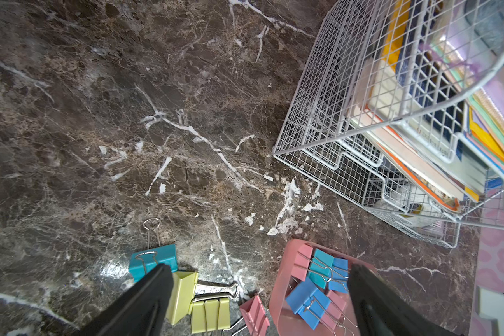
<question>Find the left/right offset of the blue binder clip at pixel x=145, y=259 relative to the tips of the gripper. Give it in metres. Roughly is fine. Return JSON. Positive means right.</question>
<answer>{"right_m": -0.14}</answer>
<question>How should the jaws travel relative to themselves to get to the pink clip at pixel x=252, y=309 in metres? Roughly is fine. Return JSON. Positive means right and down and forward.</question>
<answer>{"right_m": -0.01, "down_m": 0.21, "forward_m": 0.09}</answer>
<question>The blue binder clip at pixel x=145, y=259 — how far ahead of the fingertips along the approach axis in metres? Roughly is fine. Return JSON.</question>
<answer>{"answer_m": 0.09}</answer>
